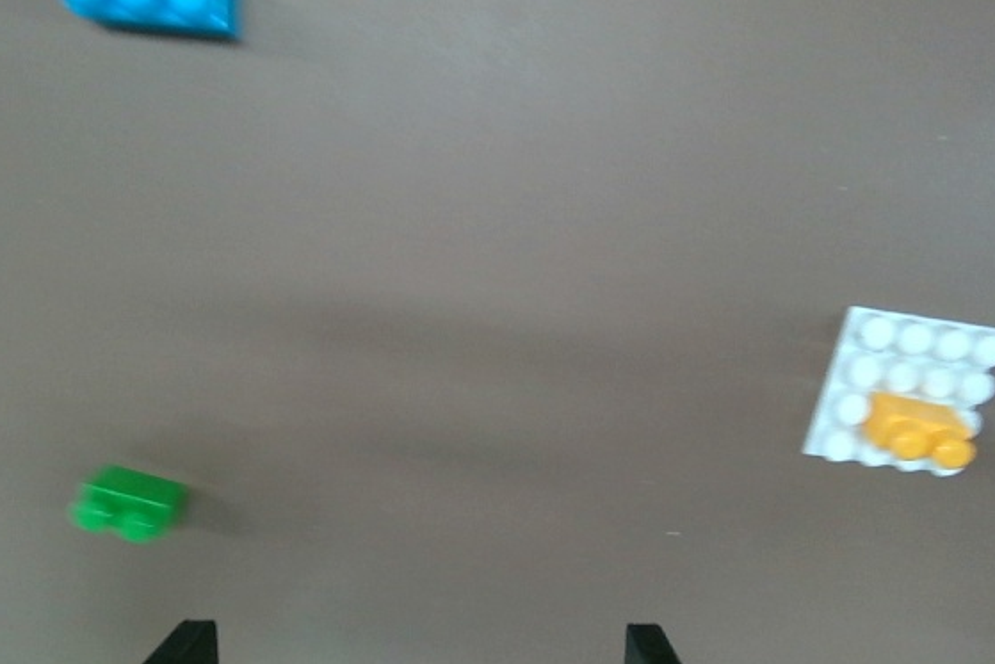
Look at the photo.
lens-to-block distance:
508 millimeters
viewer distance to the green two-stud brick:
524 millimeters
